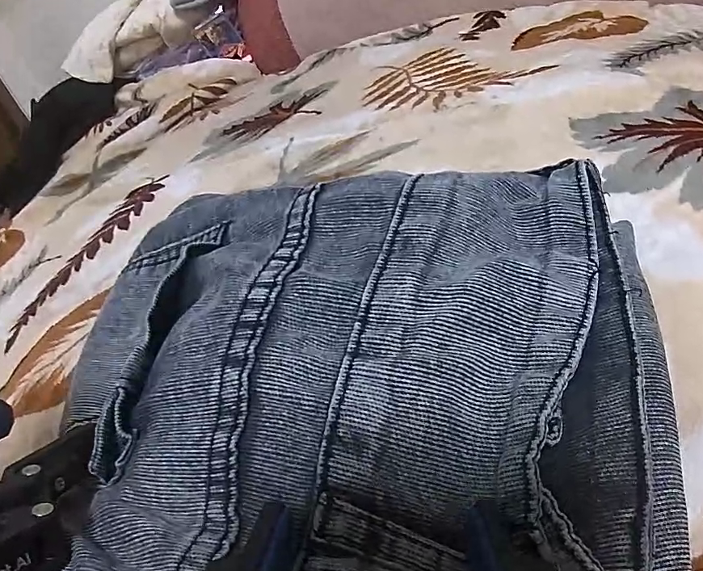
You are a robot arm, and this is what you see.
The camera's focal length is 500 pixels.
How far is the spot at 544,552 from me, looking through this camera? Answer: 3.7 inches.
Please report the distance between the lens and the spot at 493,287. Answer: 5.6 inches.
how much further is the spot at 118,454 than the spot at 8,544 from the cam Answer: 2.0 inches.
